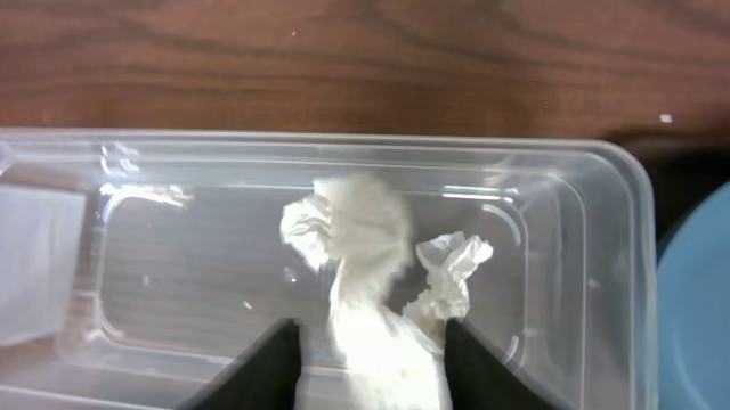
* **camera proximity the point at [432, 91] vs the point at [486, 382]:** The point at [486, 382].
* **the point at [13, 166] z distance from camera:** 203 mm.
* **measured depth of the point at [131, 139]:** 237 mm.
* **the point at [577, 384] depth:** 213 mm.
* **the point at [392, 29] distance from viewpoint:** 256 mm.
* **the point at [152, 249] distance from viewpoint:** 262 mm.
